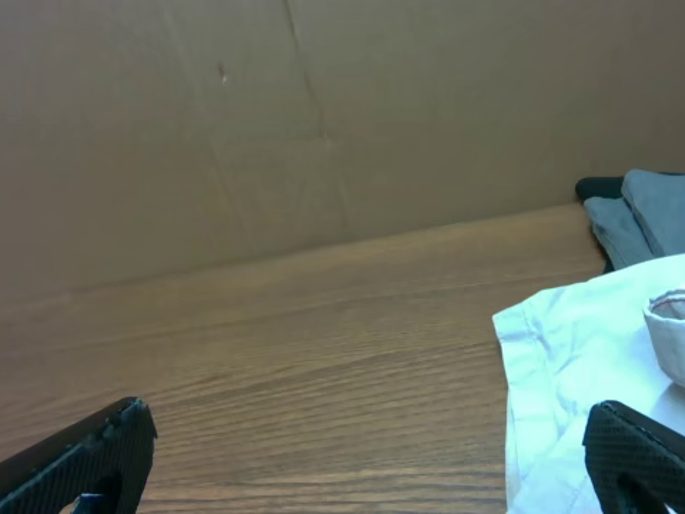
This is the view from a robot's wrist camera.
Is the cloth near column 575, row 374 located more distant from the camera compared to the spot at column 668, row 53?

no

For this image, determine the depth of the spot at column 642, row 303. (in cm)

32.1 cm

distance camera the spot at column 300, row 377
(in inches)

16.2 in

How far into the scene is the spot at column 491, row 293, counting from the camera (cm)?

45.0 cm

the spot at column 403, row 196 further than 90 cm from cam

no

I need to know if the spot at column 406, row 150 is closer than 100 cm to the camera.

yes

